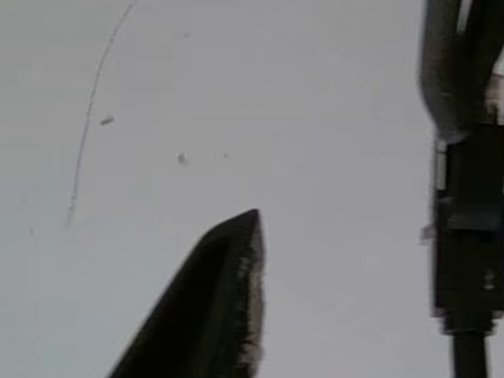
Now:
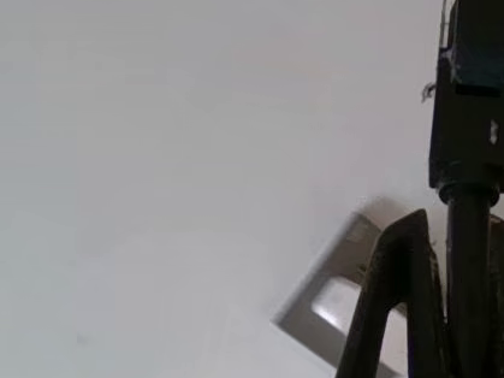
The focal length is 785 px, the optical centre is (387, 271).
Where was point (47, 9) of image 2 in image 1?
out of view
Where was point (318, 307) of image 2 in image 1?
out of view
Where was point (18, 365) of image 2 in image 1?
out of view
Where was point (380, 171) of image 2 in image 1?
out of view
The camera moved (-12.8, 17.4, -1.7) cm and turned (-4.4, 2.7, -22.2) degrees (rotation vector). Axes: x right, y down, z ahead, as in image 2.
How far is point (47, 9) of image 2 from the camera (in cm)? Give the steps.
In image 1: out of view, so can't triangulate
Depth by eye ≈ 42.3 cm
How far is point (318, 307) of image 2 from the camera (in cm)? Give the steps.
In image 1: out of view, so can't triangulate
Depth by eye ≈ 47.7 cm
